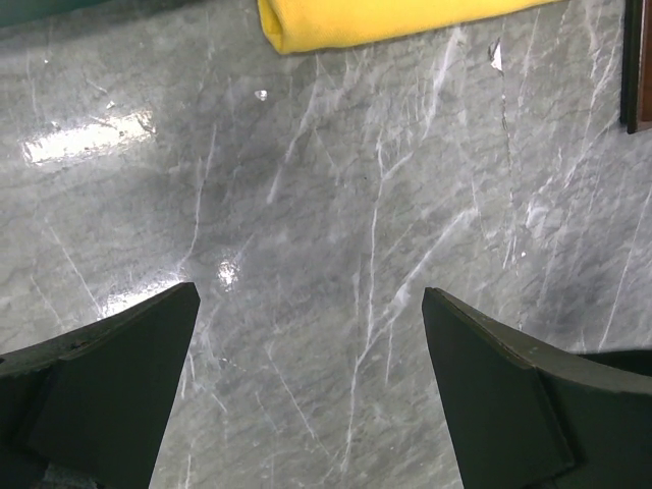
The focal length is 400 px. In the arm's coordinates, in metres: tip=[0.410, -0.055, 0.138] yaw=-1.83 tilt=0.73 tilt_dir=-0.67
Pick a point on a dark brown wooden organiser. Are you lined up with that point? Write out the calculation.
Dark brown wooden organiser: pixel (637, 43)
Where the gripper would land if lowered straight down: (254, 233)
Offset right in the picture ≈ 0.299 m
Offset up in the picture ≈ 0.139 m
Picture right, in the arm's axes = (cos(yaw), sin(yaw)) = (cos(-1.83), sin(-1.83)) = (-0.256, -0.967)
Picture up, in the arm's axes = (-sin(yaw), cos(yaw)) = (0.967, -0.256)
Move = offset right × picture right + offset up × picture up = 0.299 × (-0.256, -0.967) + 0.139 × (0.967, -0.256) = (0.058, -0.325) m
Goal = tip + move = (0.410, -0.055) + (0.058, -0.325) = (0.468, -0.380) m
Distance to move = √(0.058² + (-0.325)²) = 0.330 m
Lined up (within 0.02 m)? 0.330 ≥ 0.02, so no
